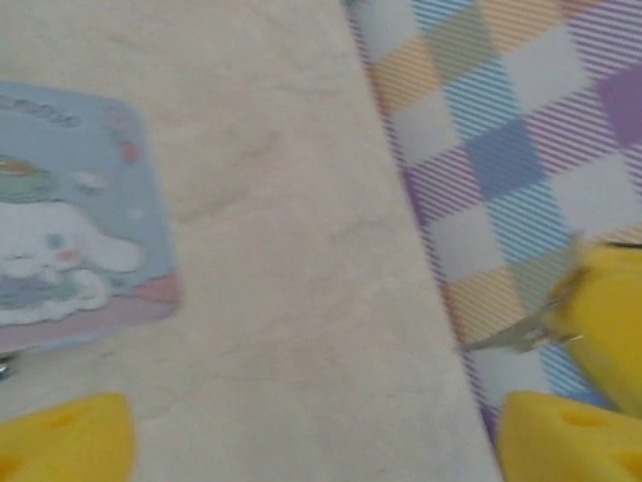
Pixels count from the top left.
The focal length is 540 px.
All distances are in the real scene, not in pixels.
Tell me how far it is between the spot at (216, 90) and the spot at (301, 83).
about 15.1cm
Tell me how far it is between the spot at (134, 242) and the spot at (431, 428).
about 43.2cm
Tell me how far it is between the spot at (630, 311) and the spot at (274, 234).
about 37.2cm
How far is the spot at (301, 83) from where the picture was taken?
about 62.1cm
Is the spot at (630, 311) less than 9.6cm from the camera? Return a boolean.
false
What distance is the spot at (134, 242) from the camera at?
about 28.7cm
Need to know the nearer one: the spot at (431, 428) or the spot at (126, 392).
the spot at (126, 392)
